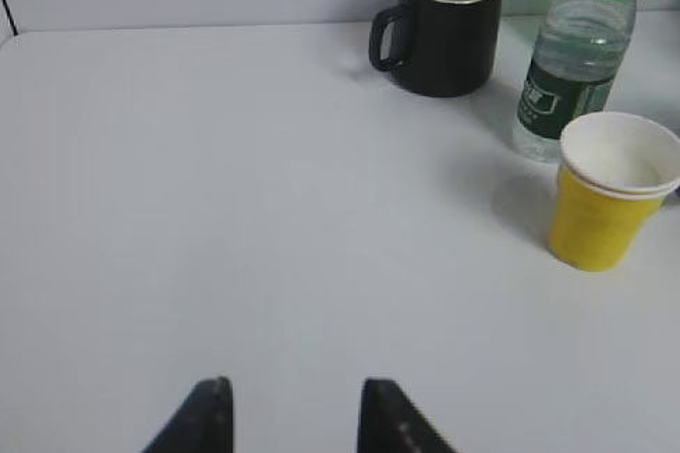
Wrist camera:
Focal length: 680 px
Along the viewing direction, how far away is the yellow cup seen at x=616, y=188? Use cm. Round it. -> 39 cm.
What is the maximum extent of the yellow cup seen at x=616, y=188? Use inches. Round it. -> 4 in.
